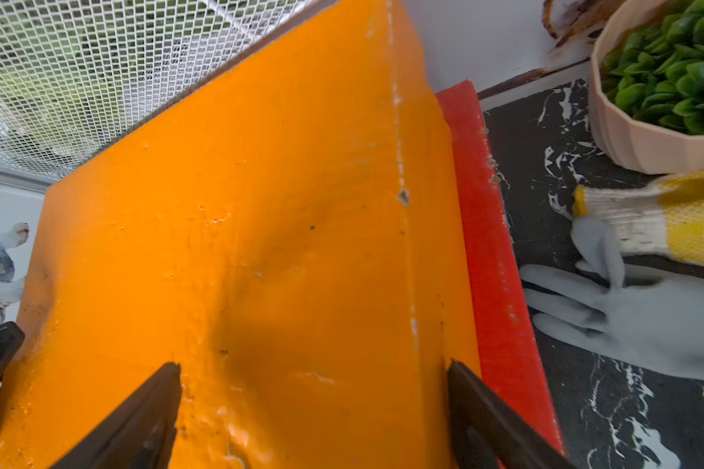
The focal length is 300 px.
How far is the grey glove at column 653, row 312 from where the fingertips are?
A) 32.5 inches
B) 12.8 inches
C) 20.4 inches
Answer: B
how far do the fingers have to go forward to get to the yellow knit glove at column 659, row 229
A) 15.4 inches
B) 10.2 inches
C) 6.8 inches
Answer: C
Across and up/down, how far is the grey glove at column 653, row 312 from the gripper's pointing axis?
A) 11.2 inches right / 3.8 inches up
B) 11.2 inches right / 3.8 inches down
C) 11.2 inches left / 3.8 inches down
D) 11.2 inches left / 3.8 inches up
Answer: B
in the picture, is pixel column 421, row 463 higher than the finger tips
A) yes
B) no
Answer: B
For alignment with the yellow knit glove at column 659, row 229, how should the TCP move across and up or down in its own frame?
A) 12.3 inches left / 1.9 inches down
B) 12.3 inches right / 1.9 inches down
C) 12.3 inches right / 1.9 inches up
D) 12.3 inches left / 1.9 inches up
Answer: B
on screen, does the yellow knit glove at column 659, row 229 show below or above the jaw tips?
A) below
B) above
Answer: B
